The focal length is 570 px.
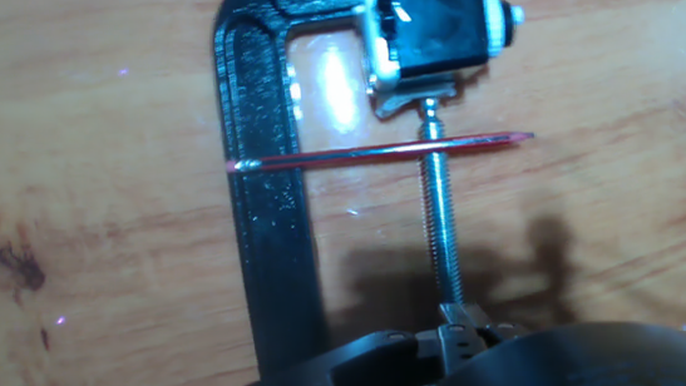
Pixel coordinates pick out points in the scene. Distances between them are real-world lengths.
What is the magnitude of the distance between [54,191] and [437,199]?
236mm

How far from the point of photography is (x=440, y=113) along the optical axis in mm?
354

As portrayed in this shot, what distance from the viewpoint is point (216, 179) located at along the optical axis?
357 millimetres

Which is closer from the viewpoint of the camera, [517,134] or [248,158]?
[517,134]

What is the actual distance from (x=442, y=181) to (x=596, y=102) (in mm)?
114

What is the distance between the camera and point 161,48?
354 millimetres

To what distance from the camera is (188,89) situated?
35.5cm

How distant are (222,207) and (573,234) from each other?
22.3cm

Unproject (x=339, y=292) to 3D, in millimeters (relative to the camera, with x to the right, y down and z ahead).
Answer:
(-2, 63, 361)

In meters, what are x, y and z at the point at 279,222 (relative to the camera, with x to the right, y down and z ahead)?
(-0.039, 0.018, 0.348)

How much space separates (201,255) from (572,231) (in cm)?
23.5

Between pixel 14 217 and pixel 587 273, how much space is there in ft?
1.185

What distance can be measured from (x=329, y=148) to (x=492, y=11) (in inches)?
5.08

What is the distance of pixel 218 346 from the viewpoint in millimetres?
363

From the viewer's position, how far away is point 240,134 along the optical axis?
34.4 centimetres

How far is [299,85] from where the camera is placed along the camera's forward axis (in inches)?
13.91

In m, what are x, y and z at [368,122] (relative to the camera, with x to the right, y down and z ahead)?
(0.016, -0.044, 0.354)

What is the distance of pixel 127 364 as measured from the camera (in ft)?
1.197

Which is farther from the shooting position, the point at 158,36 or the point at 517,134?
the point at 158,36

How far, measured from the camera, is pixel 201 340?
36.3cm
